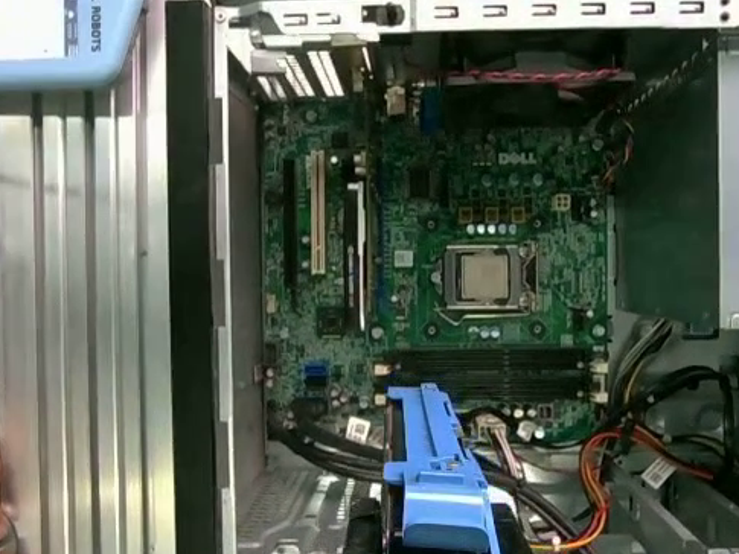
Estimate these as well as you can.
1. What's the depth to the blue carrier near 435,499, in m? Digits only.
0.125
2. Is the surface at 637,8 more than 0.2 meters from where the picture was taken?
Yep
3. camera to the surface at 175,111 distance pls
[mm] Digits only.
279
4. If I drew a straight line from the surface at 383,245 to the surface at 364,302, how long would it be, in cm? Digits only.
7.8
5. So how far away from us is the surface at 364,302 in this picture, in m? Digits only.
0.359
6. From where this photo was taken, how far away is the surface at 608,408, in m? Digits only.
0.411
